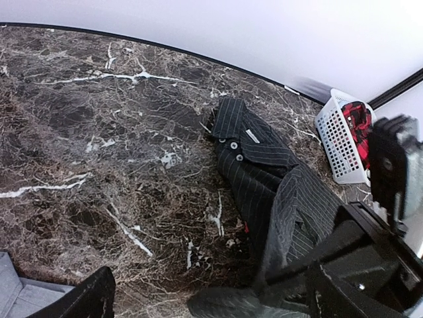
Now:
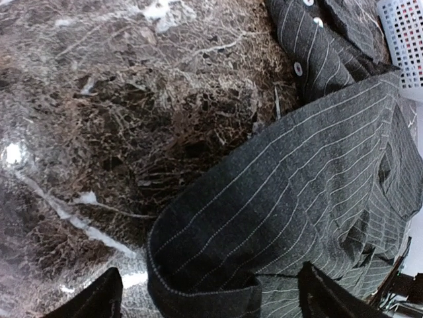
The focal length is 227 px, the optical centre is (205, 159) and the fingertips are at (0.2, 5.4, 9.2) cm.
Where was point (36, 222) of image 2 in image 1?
[114, 233]
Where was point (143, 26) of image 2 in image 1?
[161, 166]
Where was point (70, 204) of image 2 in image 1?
[129, 228]
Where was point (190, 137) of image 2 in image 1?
[177, 210]
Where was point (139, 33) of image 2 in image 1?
[159, 168]
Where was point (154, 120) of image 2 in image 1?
[164, 203]
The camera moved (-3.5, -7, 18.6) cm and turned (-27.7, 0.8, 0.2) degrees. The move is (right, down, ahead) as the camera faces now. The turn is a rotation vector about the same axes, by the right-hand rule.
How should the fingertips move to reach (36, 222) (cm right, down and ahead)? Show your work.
Match in image 1: (114, 233)
Lens distortion: large, but it mostly cancels out here
Corrected for the turn = (114, 233) rotated by (27.7, -0.8, -0.2) degrees = (114, 121)
Parallax in y = 121 − 222 = -101 px
Pixels from centre = 121 − 159 = -38 px
Depth = (focal length × move down − pixels from centre × move ahead) / parallax = (227 × (-7) − (-38) × 18.6) / (-101) = (-1589 − (-706.8)) / (-101) = -882.2 / (-101) = 8.7 cm
Right of the camera ≈ -8.3 cm
Down from the camera ≈ 3.1 cm
From the fingertips = (right, down, depth) − fingertips = (-8.3, 3.1, 8.7) − (0.2, 5.4, 9.2) = (-8.5, -2.3, -0.5) cm
Is that point where the fingertips would close? no
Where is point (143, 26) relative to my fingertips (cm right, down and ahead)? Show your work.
Match in image 1: (161, 166)
Lens distortion: too large to triangulate
Depth ≈ 10.9 cm
Right of the camera ≈ -3.5 cm
Down from the camera ≈ -7.4 cm
From the fingertips = (right, down, depth) − fingertips = (-3.5, -7.4, 10.9) − (0.2, 5.4, 9.2) = (-3.7, -12.8, 1.7) cm
Is that point where the fingertips would close? no
